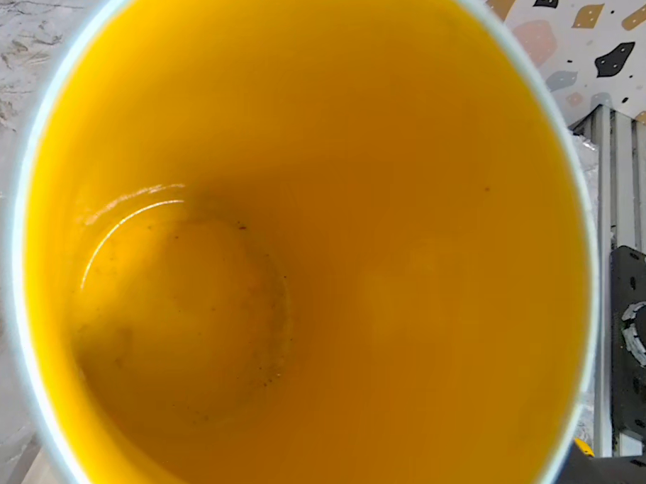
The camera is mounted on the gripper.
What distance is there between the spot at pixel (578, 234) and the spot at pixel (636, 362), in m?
Approx. 0.517 m.

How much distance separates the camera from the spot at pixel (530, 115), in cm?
Approx. 8.1 cm.

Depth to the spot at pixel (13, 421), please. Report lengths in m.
Approx. 0.292 m.

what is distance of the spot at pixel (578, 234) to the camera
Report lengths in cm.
Approx. 8.0 cm.

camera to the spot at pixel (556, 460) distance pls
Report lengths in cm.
Approx. 7.2 cm.

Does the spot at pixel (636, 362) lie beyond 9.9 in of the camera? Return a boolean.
True

